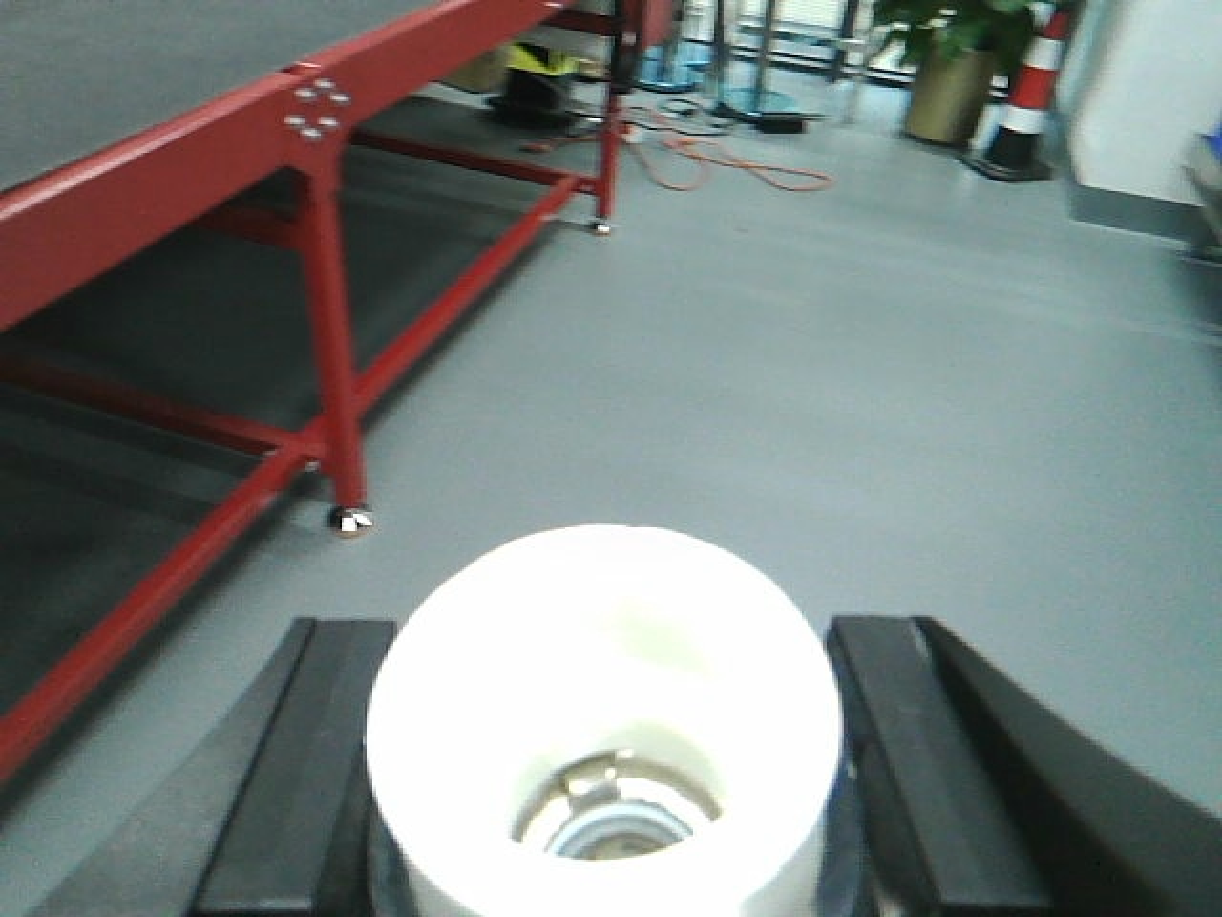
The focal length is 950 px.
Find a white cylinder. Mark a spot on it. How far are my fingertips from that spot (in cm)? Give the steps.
Where the fingertips would meet: pixel (612, 664), depth ~ 12.0 cm
White cylinder: pixel (583, 640), depth ~ 12.2 cm
Ahead = object depth - fingertip depth = 12.2 - 12.0 = 0.2 cm
Right of the fingertips ~ -0.4 cm
Down from the fingertips ~ -0.3 cm
Distance = sqrt(ahead**2 + right**2 + down**2) = sqrt(0.2**2 + (-0.4)**2 + (-0.3)**2) = 0.5 cm
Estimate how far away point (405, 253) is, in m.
2.523
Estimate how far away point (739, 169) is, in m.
3.214
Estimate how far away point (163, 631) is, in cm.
148.0
